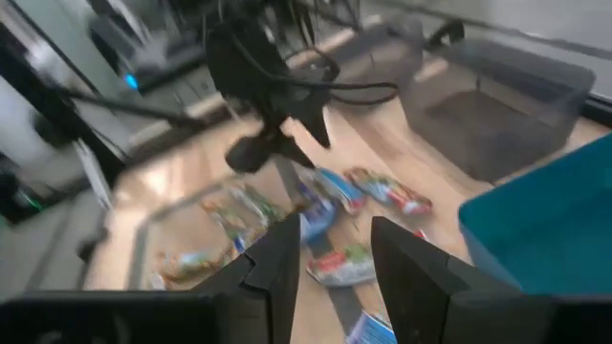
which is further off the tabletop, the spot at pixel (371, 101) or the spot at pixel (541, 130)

the spot at pixel (541, 130)

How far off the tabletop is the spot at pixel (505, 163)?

21 millimeters

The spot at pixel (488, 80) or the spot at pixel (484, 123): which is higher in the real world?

the spot at pixel (488, 80)

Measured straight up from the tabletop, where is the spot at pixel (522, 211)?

27 millimeters

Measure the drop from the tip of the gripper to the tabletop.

218 millimeters

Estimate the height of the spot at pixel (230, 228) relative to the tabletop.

18 millimeters

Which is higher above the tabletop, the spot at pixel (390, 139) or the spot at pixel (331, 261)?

the spot at pixel (331, 261)

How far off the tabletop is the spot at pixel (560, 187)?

35 millimeters

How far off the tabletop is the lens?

302 millimeters

